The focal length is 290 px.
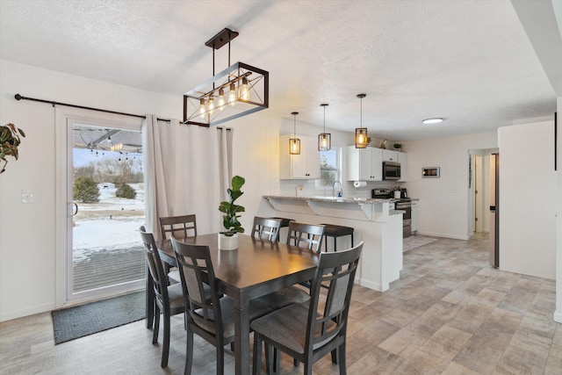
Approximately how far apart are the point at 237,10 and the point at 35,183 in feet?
8.84

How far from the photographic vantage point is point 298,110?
457 cm

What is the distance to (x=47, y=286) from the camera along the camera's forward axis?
9.95 feet

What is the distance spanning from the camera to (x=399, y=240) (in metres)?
3.87

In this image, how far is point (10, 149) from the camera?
2447 mm

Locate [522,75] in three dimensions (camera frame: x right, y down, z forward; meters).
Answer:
(2.60, -1.21, 3.11)

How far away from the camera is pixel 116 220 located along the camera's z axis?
11.8ft

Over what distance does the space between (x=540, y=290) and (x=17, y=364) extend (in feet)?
17.5

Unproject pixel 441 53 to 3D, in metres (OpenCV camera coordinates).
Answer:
(1.43, -1.20, 2.58)

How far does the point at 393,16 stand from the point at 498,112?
383cm

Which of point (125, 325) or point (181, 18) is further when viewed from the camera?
point (125, 325)

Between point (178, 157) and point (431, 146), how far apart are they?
609 cm

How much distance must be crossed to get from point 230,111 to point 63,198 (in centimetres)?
244

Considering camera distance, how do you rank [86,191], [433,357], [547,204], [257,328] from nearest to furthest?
[257,328]
[433,357]
[86,191]
[547,204]

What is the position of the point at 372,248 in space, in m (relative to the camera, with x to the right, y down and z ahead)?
(1.15, 0.77, 3.61)

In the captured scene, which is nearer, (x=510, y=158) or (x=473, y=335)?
(x=473, y=335)

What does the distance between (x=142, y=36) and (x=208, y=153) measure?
1.89 meters

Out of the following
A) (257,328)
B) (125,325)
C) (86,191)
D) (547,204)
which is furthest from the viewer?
(547,204)

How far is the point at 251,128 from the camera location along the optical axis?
472 cm

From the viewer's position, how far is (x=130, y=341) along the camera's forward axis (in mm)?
2434

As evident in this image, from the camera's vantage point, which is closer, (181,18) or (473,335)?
(181,18)

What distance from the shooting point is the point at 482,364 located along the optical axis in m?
2.11

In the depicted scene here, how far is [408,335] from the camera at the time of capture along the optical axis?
8.23 ft
